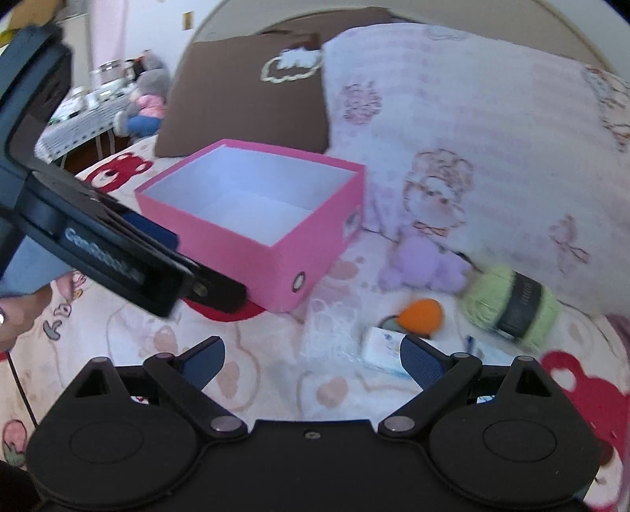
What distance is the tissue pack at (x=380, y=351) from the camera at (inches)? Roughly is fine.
Around 11 inches.
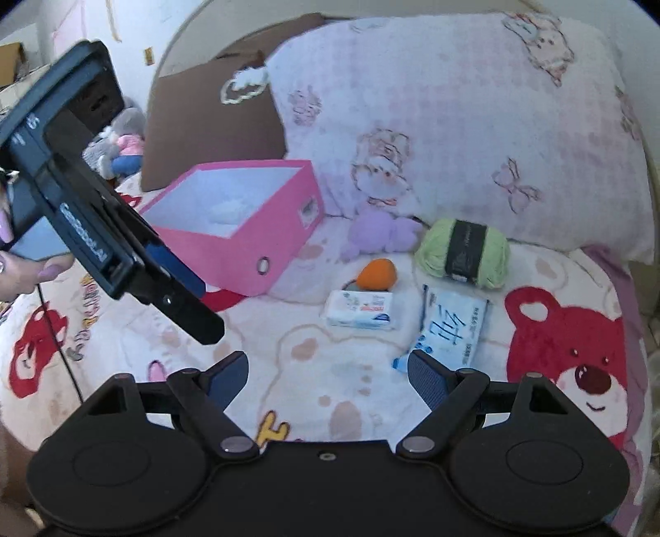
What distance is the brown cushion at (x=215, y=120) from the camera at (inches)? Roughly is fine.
Around 25 inches.
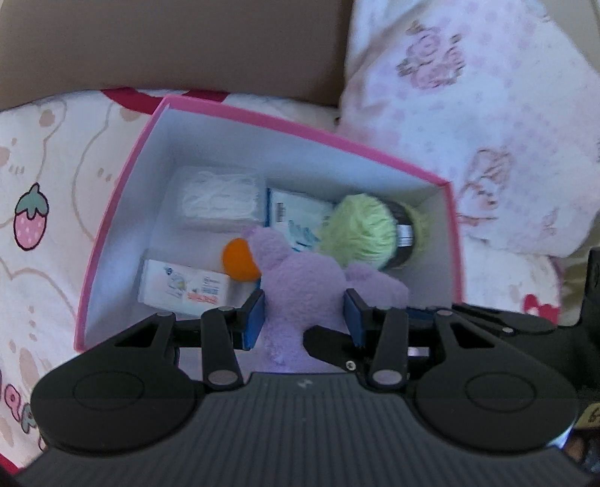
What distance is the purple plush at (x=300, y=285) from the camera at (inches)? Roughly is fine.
Around 6 inches.
